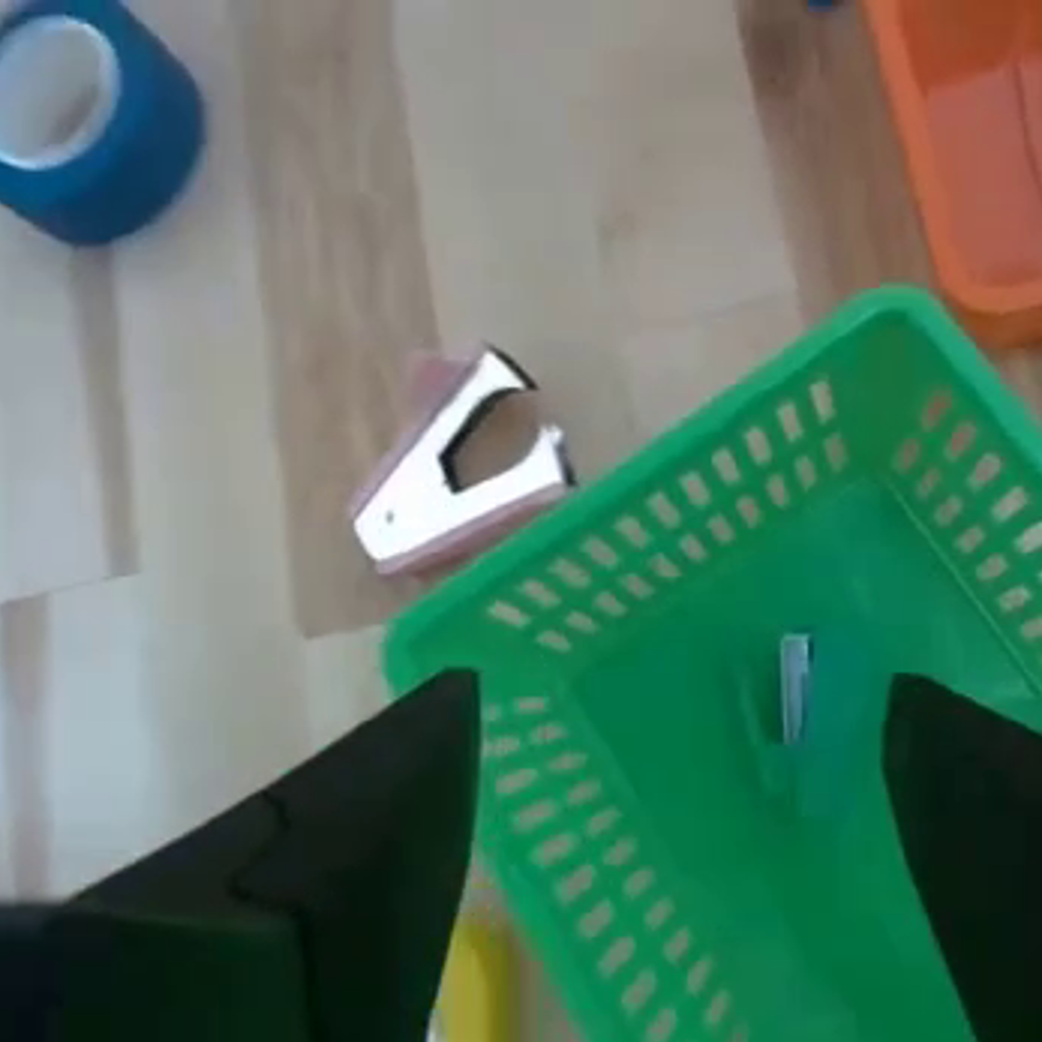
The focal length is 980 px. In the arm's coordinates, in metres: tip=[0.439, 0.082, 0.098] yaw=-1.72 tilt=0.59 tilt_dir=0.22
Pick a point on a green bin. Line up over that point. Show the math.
Green bin: at (833, 692)
Where the gripper would land: (758, 723)
Offset right in the picture ≈ 0.015 m
Offset up in the picture ≈ 0.006 m
Picture right, in the arm's axes = (cos(yaw), sin(yaw)) = (cos(-1.72), sin(-1.72)) = (-0.149, -0.989)
Picture up, in the arm's axes = (-sin(yaw), cos(yaw)) = (0.989, -0.149)
Move = offset right × picture right + offset up × picture up = 0.015 × (-0.149, -0.989) + 0.006 × (0.989, -0.149) = (0.004, -0.016) m
New position = tip + move = (0.439, 0.082) + (0.004, -0.016) = (0.443, 0.066) m
Length of the move = √(0.004² + (-0.016)²) = 0.016 m
Lined up already (within 0.02 m)? 0.016 < 0.02, so yes
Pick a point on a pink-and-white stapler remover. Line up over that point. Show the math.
Pink-and-white stapler remover: at (418, 505)
Where the gripper would land: (758, 723)
Offset right in the picture ≈ -0.075 m
Offset up in the picture ≈ 0.048 m
Picture right, in the arm's axes = (cos(yaw), sin(yaw)) = (cos(-1.72), sin(-1.72)) = (-0.149, -0.989)
Picture up, in the arm's axes = (-sin(yaw), cos(yaw)) = (0.989, -0.149)
Move = offset right × picture right + offset up × picture up = -0.075 × (-0.149, -0.989) + 0.048 × (0.989, -0.149) = (0.059, 0.067) m
New position = tip + move = (0.439, 0.082) + (0.059, 0.067) = (0.498, 0.149) m
Length of the move = √(0.059² + 0.067²) = 0.089 m
Lined up already (within 0.02 m)? 0.089 ≥ 0.02, so no
